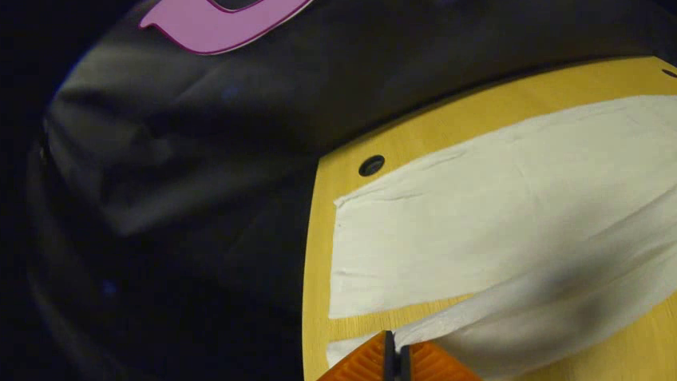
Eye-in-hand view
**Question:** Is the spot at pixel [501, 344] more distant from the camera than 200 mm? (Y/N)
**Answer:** N

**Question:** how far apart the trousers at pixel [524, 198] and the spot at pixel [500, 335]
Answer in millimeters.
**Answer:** 115

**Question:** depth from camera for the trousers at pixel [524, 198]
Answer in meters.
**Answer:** 0.153

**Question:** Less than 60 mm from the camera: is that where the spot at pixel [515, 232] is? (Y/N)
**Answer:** N

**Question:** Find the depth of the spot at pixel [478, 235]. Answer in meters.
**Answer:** 0.164

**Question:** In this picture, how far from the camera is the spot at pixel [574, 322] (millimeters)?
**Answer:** 79

